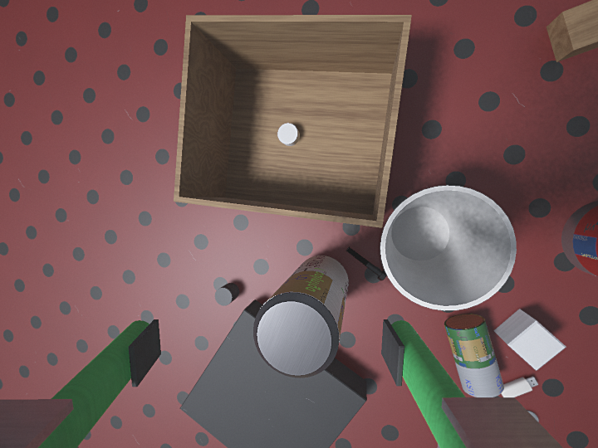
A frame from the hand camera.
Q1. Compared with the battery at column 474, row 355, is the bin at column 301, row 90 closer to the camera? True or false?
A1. False.

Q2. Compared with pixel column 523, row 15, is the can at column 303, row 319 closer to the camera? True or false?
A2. True.

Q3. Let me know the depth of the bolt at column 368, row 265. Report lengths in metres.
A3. About 0.294 metres.

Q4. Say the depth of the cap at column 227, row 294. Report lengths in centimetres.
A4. About 31.3 centimetres.

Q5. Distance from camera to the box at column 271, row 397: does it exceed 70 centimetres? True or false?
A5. False.

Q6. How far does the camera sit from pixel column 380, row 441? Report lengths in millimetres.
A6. About 313 millimetres.

